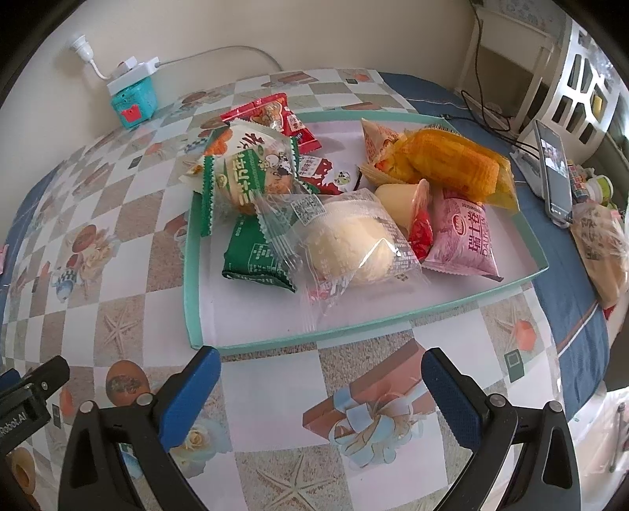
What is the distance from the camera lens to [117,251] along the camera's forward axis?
7.16 inches

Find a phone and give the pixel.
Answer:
(554, 172)

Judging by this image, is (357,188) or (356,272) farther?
(357,188)

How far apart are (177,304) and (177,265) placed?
35mm

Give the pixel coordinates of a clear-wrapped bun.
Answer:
(346, 243)

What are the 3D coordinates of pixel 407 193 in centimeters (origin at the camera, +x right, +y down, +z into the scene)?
(6.4, -6.1, 15.9)

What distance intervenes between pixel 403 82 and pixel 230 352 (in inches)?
22.41

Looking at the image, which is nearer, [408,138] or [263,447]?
[263,447]

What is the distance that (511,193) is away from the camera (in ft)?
0.419

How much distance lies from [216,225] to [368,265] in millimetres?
135

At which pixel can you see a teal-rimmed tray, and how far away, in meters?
(192,274), 0.146 meters

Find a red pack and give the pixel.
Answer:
(271,113)

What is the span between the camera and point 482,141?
28.5 centimetres

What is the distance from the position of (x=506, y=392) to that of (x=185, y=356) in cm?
24.4

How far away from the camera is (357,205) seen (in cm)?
13.0

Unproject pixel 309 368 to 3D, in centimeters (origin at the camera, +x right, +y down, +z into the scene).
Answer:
(-0.6, 5.7, 14.6)

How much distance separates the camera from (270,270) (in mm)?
146

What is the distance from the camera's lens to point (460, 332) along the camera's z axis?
0.512 ft

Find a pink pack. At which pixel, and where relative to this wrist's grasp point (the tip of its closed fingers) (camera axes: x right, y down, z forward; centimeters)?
(468, 240), offset (10.6, -6.3, 1.9)

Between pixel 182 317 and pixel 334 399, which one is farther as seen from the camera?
pixel 182 317

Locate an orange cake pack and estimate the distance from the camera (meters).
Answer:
(456, 164), 0.146 meters

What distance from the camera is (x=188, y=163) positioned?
0.234 meters

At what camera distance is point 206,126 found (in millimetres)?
272
